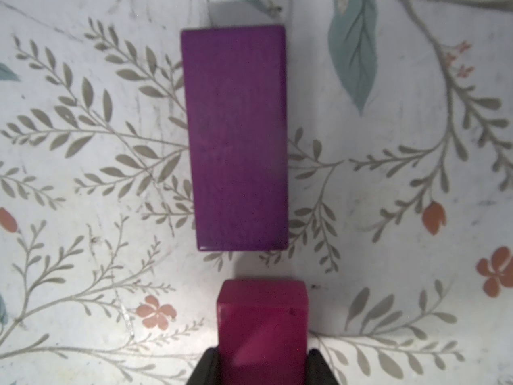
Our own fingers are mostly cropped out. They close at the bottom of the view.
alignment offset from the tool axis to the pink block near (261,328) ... left 0 cm; up 2 cm
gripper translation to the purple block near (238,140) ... left 1 cm; up 7 cm; forward 2 cm
